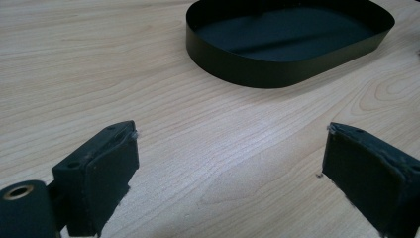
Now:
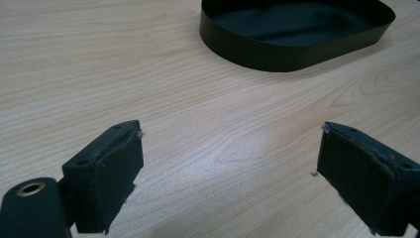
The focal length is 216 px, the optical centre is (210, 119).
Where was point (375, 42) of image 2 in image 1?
[374, 48]
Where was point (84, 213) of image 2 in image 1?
on the gripper
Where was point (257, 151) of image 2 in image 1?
[246, 187]
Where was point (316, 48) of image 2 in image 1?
[311, 61]
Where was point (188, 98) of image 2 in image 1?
[170, 125]
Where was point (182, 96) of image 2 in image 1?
[164, 123]
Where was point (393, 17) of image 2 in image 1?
[393, 22]
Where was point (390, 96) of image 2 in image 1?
[393, 111]
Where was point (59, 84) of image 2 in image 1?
[26, 114]
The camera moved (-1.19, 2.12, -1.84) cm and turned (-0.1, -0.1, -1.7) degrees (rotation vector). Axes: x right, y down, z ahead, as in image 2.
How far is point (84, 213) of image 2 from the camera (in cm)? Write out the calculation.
Same point in image 1: it moves with the camera, so can't triangulate
Depth: about 6.5 cm
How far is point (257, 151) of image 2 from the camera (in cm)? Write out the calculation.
Same point in image 1: (246, 187)
Lens distortion: small
Without the rotation = (246, 187) rotated by (0.1, 0.1, 1.7) degrees = (244, 188)
Shift in y = 188 - 151 = 37 px
Pixels from centre = 188 - 119 = 69 px
Depth = (focal length * move down - pixels from centre * move ahead) / shift = (216 * 2.12 - 69 * (-1.84)) / 37 = (457.92 - (-126.96)) / 37 = 584.88 / 37 = 15.8 cm
